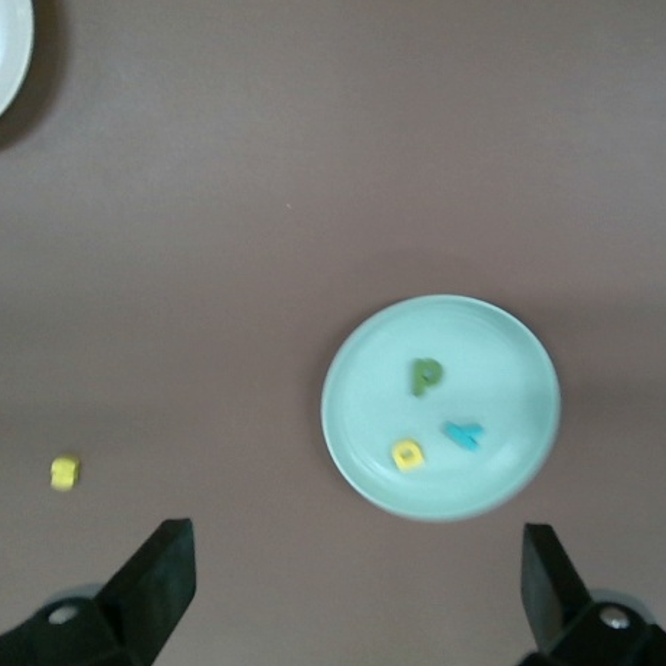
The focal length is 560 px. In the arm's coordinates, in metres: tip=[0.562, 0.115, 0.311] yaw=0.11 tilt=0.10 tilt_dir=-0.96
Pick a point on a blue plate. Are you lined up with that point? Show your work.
Blue plate: pixel (443, 388)
Spot straight below the gripper: (365, 333)
Error right in the image ≈ 0.066 m
Error up in the image ≈ -0.054 m
Image right, in the arm's axes = (cos(yaw), sin(yaw)) = (cos(0.11), sin(0.11)) = (0.994, 0.110)
Image up, in the arm's axes = (-sin(yaw), cos(yaw)) = (-0.110, 0.994)
Move = error right × image right + error up × image up = 0.066 × (0.994, 0.110) + (-0.054) × (-0.110, 0.994) = (0.072, -0.046) m
New position = tip + move = (0.562, 0.115) + (0.072, -0.046) = (0.634, 0.069) m
Distance to move = √(0.072² + (-0.046)²) = 0.085 m
Lined up (within 0.02 m)? 0.085 ≥ 0.02, so no
